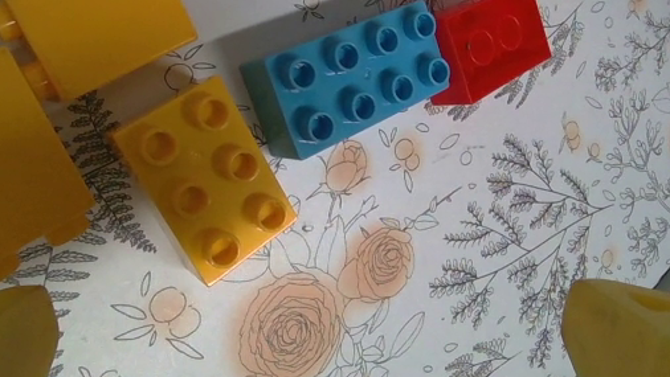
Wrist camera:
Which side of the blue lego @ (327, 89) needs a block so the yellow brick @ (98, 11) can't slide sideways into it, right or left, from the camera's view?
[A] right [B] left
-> [B]
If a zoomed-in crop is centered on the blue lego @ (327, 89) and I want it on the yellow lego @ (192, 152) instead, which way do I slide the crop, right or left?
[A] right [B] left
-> [B]
